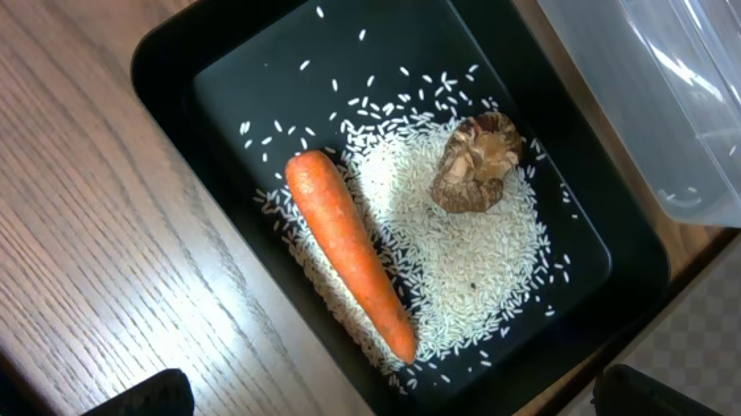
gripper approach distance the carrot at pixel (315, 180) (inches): 5.7
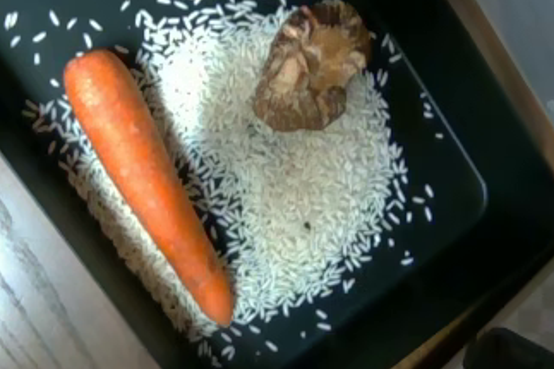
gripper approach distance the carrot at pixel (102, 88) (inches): 5.7
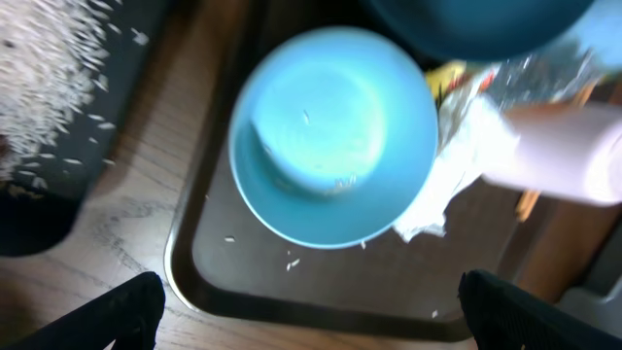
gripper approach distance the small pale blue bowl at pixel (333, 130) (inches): 5.4
